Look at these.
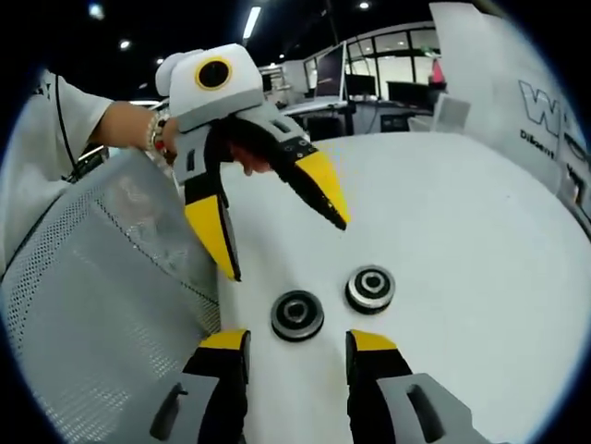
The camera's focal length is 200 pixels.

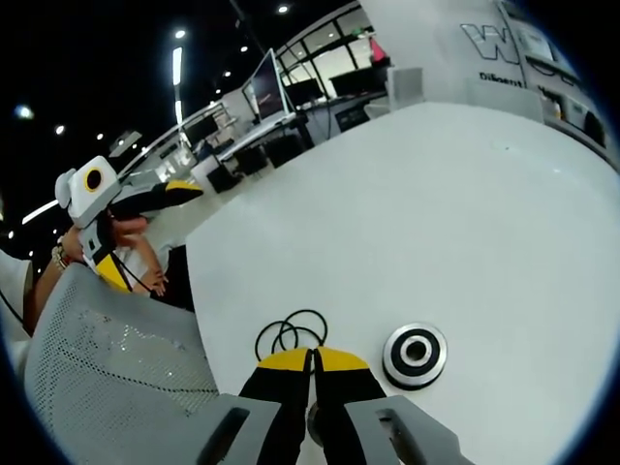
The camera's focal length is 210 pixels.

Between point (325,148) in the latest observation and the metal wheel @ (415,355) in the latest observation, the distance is 52.5 cm.
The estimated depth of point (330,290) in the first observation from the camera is 17.6 cm.
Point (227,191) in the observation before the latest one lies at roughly 37.4 cm from the camera.
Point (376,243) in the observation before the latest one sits 21.1 cm from the camera.
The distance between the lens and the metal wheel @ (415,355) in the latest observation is 9.9 cm.
